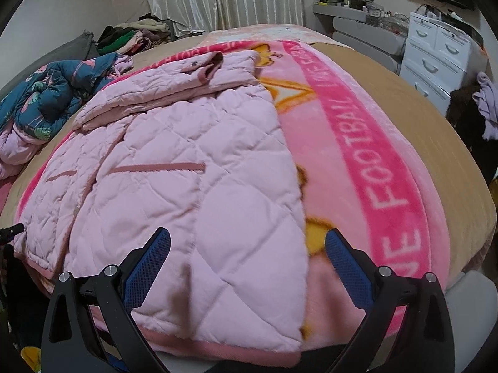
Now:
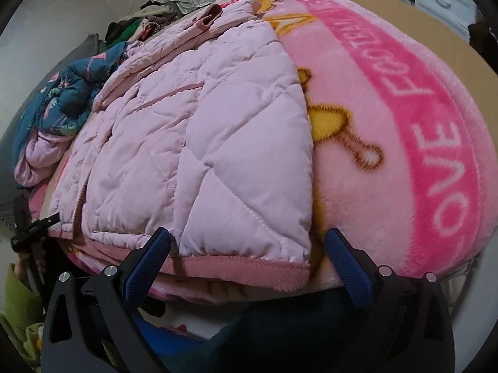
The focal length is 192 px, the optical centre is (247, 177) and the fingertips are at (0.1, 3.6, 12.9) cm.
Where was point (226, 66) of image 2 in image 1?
[230, 153]
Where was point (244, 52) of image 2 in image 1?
[249, 139]
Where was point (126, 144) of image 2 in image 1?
[125, 220]
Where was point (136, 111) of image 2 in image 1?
[129, 172]
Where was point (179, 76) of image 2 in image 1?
[176, 140]
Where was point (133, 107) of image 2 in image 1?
[123, 161]
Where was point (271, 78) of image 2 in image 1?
[278, 192]
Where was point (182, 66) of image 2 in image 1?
[178, 124]
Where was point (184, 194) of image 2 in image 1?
[203, 300]
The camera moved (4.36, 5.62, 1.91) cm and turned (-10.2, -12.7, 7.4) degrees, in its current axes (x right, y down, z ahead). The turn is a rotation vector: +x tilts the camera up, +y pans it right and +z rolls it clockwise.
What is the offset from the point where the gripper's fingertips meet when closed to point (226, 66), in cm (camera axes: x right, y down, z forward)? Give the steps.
Same point in image 1: (230, 153)
Lens distortion: too large to triangulate
Depth ~ 18.2 cm
Right of the camera ~ -2.4 cm
Down from the camera ~ -12.1 cm
From the fingertips = (right, down, depth) - fingertips = (-2.4, -12.1, 18.2) - (0.1, 3.6, 12.9) = (-2.5, -15.7, 5.3) cm
If I closed now, would that point be between the fingertips? no
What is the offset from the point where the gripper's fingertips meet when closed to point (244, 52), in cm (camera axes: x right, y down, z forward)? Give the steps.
Same point in image 1: (249, 139)
Lens distortion: too large to triangulate
Depth ~ 18.3 cm
Right of the camera ~ -0.3 cm
Down from the camera ~ -14.0 cm
From the fingertips = (right, down, depth) - fingertips = (-0.3, -14.0, 18.3) - (0.1, 3.6, 12.9) = (-0.4, -17.6, 5.4) cm
If I closed now, would that point be between the fingertips? no
